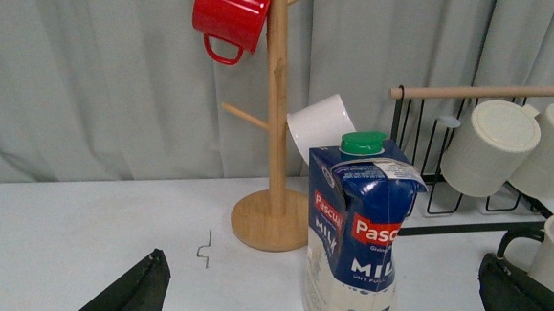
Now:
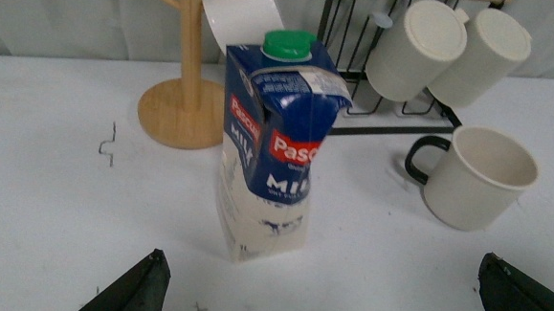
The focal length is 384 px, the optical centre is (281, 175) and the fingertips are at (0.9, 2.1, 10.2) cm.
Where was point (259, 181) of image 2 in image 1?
[344, 267]
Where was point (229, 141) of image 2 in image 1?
[313, 235]
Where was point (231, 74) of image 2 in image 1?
[314, 173]
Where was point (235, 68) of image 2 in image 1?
[318, 166]
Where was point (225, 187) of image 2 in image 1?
[311, 280]
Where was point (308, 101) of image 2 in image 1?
[384, 185]
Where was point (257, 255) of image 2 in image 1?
out of view
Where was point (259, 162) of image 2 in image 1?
[343, 247]
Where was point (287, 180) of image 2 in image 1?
[371, 264]
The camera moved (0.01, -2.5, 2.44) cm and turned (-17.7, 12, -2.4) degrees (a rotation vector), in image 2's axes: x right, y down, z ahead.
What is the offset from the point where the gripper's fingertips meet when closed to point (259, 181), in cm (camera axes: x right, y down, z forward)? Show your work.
In image 1: (344, 267)
Lens distortion: small
Without the rotation = (344, 267) rotated by (17.7, -12, 2.4) degrees = (261, 147)
Shift in y = 147 − 181 = -34 px
Pixels from centre = 147 − 175 = -28 px
Depth = (focal length × move down − pixels from centre × move ahead) / shift = (384 × (-2.5) − (-28) × 2.44) / (-34) = (-960 − (-68.32)) / (-34) = -891.68 / (-34) = 26.2 cm
Right of the camera = (x − centre x) × depth / focal length = (259 − 281) × 26.2 / 384 = -1.5 cm
Down from the camera = (y − centre y) × depth / focal length = (181 − 175) × 26.2 / 384 = 0.4 cm
Offset = (right, down, depth) − fingertips = (-1.5, 0.4, 26.2) − (0.9, 2.1, 10.2) = (-2.4, -1.7, 16.0) cm
If I closed now, would that point be between the fingertips? no
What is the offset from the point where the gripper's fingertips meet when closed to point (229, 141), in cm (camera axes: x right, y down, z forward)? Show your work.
In image 1: (313, 235)
Lens distortion: small
Without the rotation = (313, 235) rotated by (17.7, -12, 2.4) degrees = (232, 115)
Shift in y = 115 − 141 = -26 px
Pixels from centre = 115 − 175 = -60 px
Depth = (focal length × move down − pixels from centre × move ahead) / shift = (384 × (-2.5) − (-60) × 2.44) / (-26) = (-960 − (-146.4)) / (-26) = -813.6 / (-26) = 31.3 cm
Right of the camera = (x − centre x) × depth / focal length = (229 − 281) × 31.3 / 384 = -4.2 cm
Down from the camera = (y − centre y) × depth / focal length = (141 − 175) × 31.3 / 384 = -2.8 cm
Offset = (right, down, depth) − fingertips = (-4.2, -2.8, 31.3) − (0.9, 2.1, 10.2) = (-5.1, -4.9, 21.1) cm
If I closed now, would that point be between the fingertips? no
